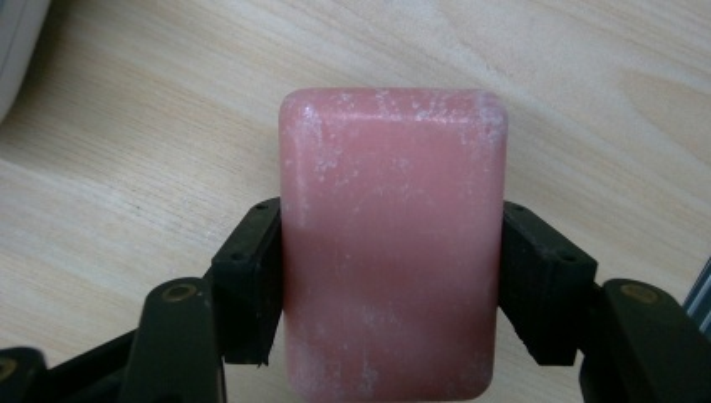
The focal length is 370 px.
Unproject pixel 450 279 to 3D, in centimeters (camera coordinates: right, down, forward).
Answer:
(2.0, 1.6, 7.5)

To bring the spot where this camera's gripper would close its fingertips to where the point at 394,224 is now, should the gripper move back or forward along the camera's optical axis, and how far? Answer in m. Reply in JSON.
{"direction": "back", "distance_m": 0.039}

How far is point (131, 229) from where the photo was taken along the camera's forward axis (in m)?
0.135

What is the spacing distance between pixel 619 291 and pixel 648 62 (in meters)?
0.098

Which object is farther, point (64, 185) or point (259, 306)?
point (64, 185)

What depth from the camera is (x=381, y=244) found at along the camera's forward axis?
0.074 m

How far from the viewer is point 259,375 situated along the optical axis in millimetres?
136

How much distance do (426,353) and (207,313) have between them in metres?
0.045

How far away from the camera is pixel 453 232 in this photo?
0.074 metres

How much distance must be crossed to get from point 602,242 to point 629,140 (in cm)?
3.7

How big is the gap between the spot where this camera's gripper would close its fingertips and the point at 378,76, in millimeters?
54

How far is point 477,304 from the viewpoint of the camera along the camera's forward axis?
2.99 inches

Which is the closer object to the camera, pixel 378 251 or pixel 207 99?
pixel 378 251

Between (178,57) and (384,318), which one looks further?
(178,57)

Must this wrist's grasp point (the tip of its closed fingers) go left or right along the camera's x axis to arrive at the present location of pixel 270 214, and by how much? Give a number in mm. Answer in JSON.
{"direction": "left", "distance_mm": 29}

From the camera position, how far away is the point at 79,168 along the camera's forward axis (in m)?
0.134

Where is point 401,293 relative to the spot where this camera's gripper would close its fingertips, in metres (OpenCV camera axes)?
(0.001, 0.010, -0.037)

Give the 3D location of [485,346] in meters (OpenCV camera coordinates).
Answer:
(0.028, 0.031, 0.078)

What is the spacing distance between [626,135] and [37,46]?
0.209 meters

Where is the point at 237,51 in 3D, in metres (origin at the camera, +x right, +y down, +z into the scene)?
(-0.041, -0.053, 0.127)

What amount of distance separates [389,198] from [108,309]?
0.129 m

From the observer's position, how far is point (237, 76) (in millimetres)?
128

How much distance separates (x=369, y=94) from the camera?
74mm

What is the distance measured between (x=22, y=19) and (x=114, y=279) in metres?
0.091

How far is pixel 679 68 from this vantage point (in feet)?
0.399
